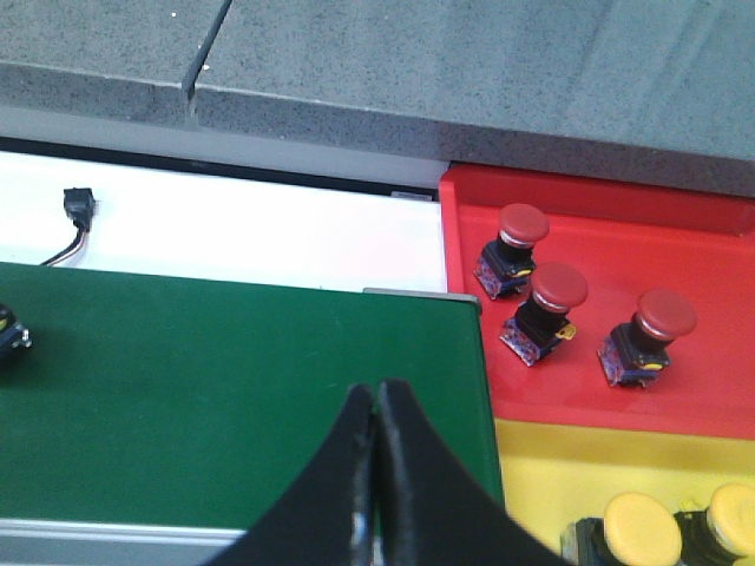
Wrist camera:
**Question:** How far do you have to raise or lower the gripper, in its own frame, to point straight at the yellow tray @ (562, 472), in inches? A rough figure will do.
**Answer:** down by 7

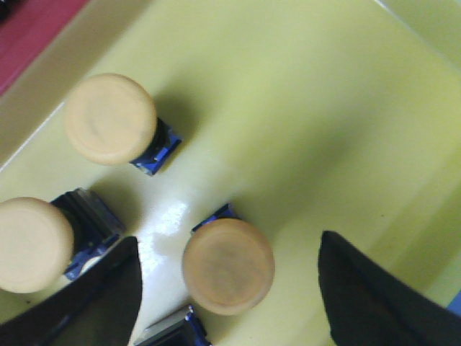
**Question:** How far do you have to raise or lower the gripper, in its own frame, to point straight at the yellow tray @ (314, 112), in inches? A rough figure will do.
**Answer:** up by 1

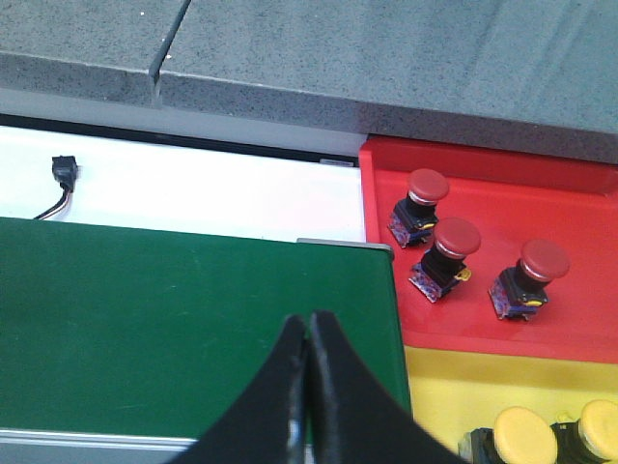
**Question:** How far do you have to raise or lower the gripper, in its own frame, to point straight at the yellow button @ (524, 440), in inches? A rough figure will do.
**Answer:** down by 6

